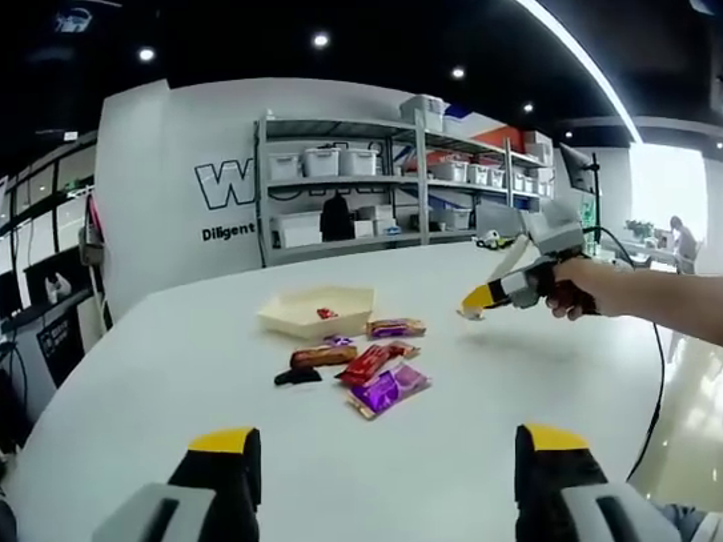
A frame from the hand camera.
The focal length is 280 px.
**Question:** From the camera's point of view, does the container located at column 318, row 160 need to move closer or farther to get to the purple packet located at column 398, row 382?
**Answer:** closer

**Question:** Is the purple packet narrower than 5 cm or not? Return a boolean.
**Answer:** true

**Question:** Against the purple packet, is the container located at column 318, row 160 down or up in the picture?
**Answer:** up

